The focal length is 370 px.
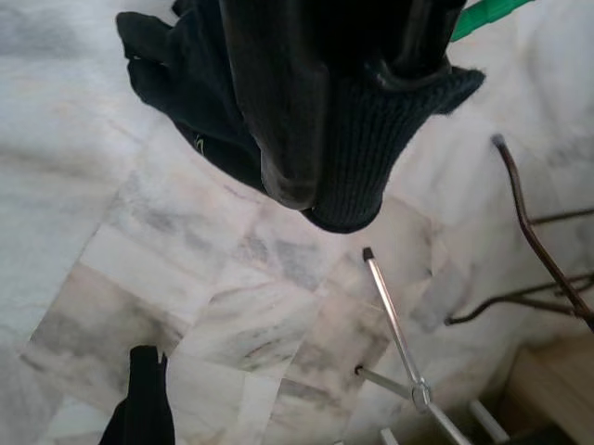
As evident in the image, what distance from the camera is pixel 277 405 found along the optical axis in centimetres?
117.3

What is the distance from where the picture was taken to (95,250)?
2.587 ft

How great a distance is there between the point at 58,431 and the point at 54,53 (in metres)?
0.931

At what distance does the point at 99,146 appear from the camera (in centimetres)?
70.6

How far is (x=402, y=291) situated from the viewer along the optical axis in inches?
42.78

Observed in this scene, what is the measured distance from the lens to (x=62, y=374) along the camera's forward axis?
2.958 feet

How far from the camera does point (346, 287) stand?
1.018 metres

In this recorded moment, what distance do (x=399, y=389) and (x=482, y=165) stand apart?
61.9cm

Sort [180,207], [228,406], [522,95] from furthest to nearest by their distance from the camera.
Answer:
[228,406] > [522,95] > [180,207]

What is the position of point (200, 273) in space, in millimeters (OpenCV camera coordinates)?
(-226, 105, 881)

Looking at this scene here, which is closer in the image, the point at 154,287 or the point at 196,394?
the point at 154,287

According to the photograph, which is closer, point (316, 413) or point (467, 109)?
point (467, 109)

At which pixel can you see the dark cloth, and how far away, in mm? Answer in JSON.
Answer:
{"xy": [366, 139], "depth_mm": 86}

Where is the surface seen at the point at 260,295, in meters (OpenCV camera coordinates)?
(-0.090, 0.168, 0.954)

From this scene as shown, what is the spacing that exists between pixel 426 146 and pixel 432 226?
231 millimetres

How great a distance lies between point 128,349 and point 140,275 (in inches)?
8.54

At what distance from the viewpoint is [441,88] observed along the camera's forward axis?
73 mm

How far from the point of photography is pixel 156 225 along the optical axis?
0.801 m
